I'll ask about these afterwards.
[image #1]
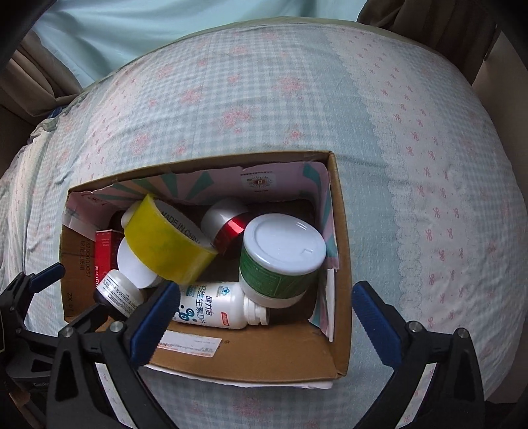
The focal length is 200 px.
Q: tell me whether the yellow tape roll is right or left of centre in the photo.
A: Left.
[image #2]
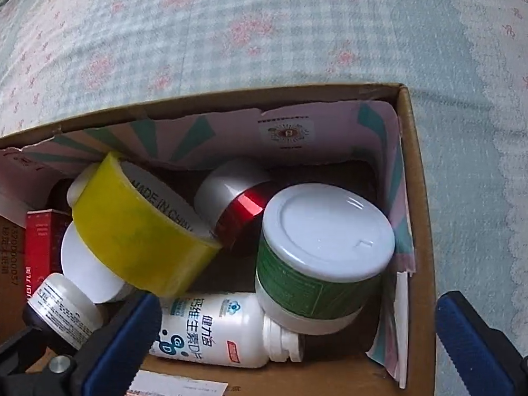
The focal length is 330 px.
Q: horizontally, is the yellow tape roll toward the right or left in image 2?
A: Left.
